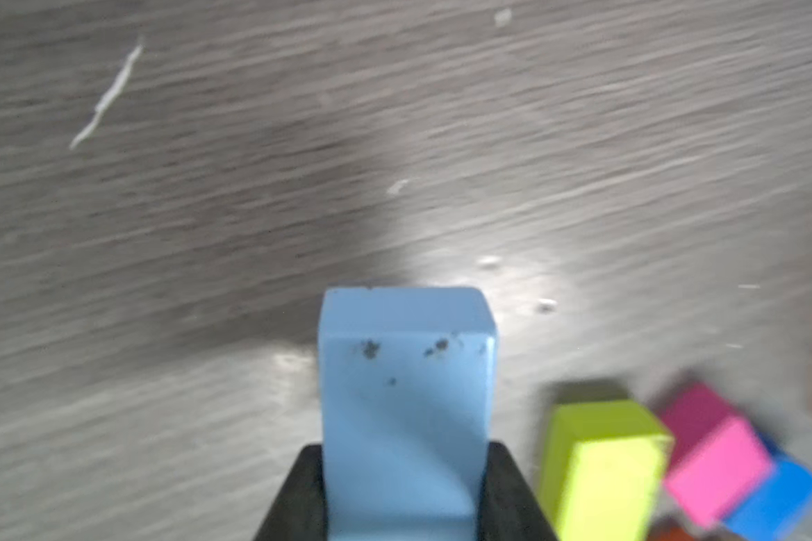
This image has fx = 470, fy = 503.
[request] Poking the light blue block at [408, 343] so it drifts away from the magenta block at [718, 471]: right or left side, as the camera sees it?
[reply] right
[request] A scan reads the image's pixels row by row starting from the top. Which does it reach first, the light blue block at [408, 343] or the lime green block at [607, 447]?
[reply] the light blue block
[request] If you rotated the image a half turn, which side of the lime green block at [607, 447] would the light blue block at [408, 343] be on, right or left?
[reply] right
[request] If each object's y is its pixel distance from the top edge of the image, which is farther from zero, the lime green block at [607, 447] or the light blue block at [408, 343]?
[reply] the lime green block
